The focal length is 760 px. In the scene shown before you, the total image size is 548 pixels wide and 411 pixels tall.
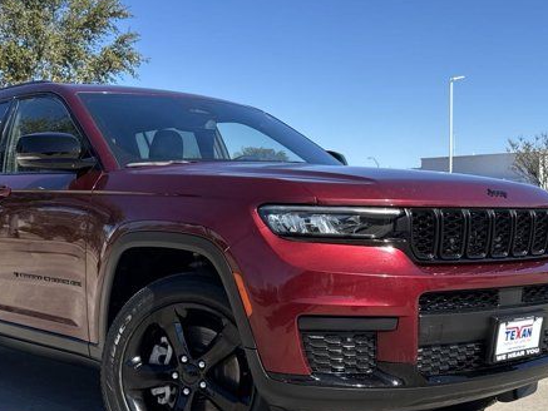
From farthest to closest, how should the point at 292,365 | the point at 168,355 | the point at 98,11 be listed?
the point at 98,11 → the point at 168,355 → the point at 292,365

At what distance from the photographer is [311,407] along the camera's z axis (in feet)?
9.67

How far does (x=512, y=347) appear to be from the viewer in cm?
332

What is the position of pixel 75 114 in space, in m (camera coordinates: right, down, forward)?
(-1.07, -0.49, 4.06)

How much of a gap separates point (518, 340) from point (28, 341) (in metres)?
2.56

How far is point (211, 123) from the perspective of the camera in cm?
458

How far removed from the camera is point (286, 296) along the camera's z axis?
2915 mm

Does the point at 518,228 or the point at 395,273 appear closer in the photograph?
the point at 395,273

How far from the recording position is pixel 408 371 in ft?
9.76

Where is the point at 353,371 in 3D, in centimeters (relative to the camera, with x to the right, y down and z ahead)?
(30, 64, 296)

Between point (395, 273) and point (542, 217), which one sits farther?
point (542, 217)

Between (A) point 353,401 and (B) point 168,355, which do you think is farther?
(B) point 168,355

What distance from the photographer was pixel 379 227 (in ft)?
9.96

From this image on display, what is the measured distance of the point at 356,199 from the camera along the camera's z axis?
3011 mm

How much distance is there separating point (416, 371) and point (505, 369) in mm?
552

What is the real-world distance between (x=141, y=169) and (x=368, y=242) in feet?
4.10

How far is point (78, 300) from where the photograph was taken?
380cm

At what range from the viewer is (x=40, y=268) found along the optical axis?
4.00 m

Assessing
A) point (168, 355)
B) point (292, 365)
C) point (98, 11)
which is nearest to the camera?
point (292, 365)

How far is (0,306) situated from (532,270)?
2.89 metres

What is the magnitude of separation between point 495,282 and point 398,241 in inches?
19.8

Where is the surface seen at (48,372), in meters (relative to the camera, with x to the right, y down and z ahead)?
(-1.64, 1.22, 5.46)

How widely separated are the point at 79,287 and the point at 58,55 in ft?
62.9
